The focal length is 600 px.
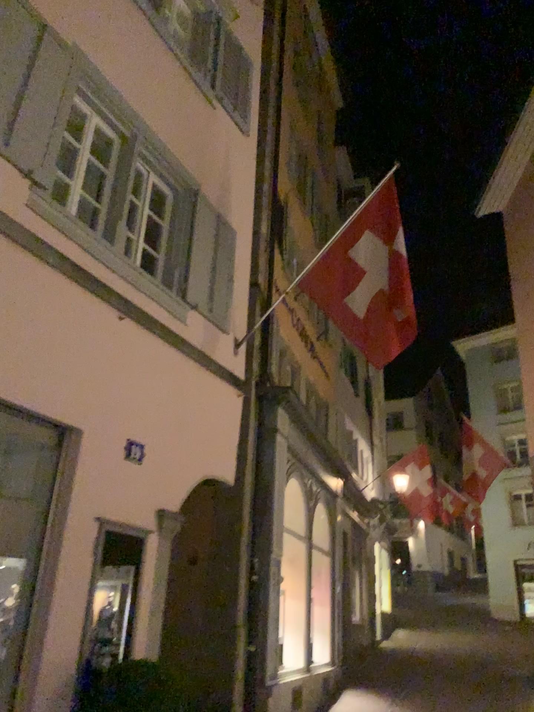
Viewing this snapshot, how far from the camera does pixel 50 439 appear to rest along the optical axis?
13.5 feet

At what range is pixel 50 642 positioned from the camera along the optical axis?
3549 mm

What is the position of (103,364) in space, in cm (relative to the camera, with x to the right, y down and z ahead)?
(-119, 12, 434)

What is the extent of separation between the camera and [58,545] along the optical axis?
3.76 metres

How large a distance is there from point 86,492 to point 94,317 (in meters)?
1.24

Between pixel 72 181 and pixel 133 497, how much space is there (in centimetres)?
237

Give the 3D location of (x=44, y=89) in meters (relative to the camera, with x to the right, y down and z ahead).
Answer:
(-1.54, -1.81, 4.15)

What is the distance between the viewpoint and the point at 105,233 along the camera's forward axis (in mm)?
4734

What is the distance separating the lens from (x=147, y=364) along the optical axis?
15.8ft

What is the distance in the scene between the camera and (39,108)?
407 centimetres

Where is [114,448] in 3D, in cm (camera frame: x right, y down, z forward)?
(-110, 72, 431)

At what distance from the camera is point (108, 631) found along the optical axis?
157 inches

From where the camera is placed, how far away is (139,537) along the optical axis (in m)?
4.40

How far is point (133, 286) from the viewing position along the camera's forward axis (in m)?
4.77
